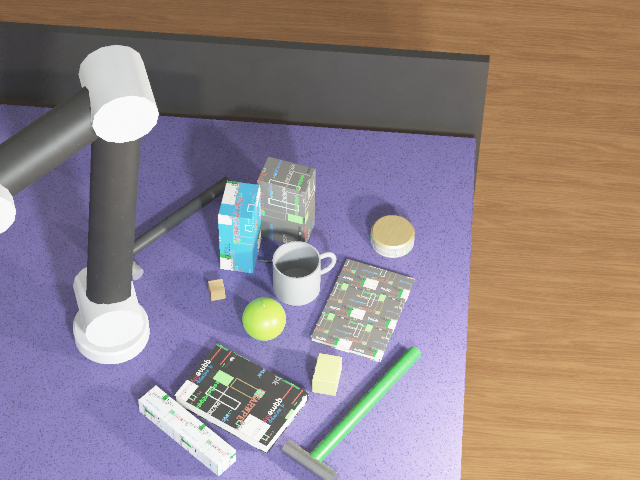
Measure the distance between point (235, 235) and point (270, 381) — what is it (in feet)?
0.963

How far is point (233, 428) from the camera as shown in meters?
3.394

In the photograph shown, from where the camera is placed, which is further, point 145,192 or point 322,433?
point 145,192

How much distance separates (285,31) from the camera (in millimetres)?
4985

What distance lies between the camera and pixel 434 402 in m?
3.458

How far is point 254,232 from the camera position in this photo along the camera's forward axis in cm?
357.6

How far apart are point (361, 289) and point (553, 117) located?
136.7 cm

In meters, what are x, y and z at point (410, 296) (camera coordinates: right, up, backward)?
(0.172, -0.108, -3.608)

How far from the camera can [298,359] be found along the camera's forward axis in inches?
138.36

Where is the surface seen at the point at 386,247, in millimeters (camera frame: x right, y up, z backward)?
(128, -14, -3641)

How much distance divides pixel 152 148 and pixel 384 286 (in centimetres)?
58.2

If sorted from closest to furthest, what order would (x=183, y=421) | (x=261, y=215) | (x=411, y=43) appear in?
(x=183, y=421) < (x=261, y=215) < (x=411, y=43)

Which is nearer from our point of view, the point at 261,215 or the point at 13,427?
the point at 13,427

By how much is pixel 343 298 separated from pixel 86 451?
1.874 feet

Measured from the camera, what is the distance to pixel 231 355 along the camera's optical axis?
3.487 metres

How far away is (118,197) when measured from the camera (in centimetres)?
318.8

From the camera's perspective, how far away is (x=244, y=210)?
3523 mm
